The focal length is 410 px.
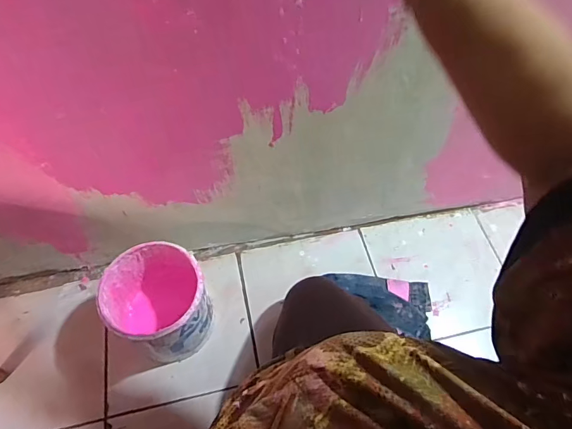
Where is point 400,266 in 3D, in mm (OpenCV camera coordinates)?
(262, 118, 932)

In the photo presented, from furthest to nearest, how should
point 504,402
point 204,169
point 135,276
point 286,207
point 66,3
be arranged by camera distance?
point 286,207 → point 135,276 → point 204,169 → point 66,3 → point 504,402

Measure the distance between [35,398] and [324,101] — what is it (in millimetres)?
756

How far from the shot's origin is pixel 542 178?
12.41 inches

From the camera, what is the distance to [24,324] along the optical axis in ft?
2.748

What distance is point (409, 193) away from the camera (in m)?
0.922

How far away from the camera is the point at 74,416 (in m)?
0.756

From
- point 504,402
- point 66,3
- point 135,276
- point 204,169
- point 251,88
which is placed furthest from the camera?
point 135,276

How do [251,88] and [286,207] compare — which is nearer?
[251,88]

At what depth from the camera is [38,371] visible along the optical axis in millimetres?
794

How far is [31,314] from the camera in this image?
84.9 cm

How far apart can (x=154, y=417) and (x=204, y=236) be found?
36.6 cm

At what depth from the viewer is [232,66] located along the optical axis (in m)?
0.545

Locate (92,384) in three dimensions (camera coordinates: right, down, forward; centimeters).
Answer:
(-37.1, 32.5, 78.0)

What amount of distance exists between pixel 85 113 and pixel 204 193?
0.826 ft

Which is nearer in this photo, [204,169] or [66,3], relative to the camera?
[66,3]

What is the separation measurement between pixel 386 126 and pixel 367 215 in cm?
28.4

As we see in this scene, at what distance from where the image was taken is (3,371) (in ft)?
2.549

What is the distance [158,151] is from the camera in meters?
0.656

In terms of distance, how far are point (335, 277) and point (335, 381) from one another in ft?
1.814

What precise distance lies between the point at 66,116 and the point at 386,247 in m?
0.700

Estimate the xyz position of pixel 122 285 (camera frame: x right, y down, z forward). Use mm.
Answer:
(-308, 134, 769)

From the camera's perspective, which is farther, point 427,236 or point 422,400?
point 427,236
